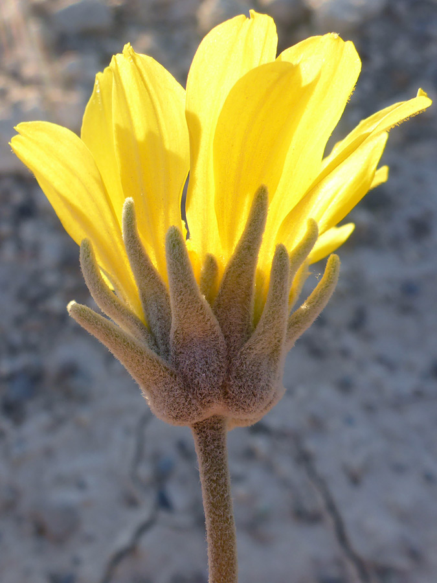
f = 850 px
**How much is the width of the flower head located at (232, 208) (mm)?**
Looks like 40 millimetres.

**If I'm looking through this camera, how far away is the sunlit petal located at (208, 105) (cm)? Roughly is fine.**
Roughly 8 centimetres from the viewpoint.

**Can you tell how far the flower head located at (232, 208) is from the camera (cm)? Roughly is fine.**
Approximately 8 centimetres.

